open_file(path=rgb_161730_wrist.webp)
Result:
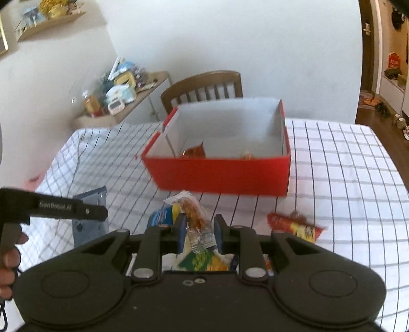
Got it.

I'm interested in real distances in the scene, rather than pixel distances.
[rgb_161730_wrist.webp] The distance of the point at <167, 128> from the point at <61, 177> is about 0.49 meters.
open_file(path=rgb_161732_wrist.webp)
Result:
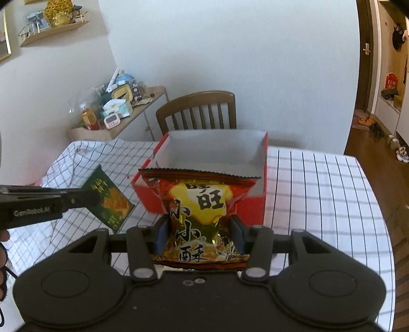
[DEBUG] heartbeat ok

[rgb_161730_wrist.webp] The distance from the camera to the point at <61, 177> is 0.59 meters.
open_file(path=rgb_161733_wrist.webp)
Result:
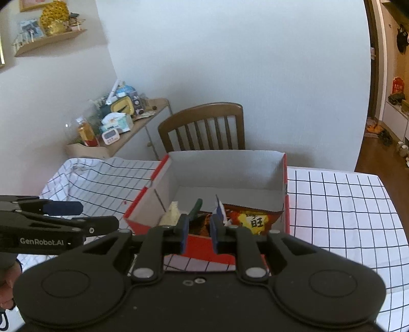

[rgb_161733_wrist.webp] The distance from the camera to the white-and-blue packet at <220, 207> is 0.31 meters.
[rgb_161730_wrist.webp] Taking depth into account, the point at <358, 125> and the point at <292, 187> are 0.35 meters apart.
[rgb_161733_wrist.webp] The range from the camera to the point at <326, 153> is 1.06 meters.
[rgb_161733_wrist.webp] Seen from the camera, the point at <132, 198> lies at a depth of 0.53 meters.
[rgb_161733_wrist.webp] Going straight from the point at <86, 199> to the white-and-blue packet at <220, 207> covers 0.50 meters.
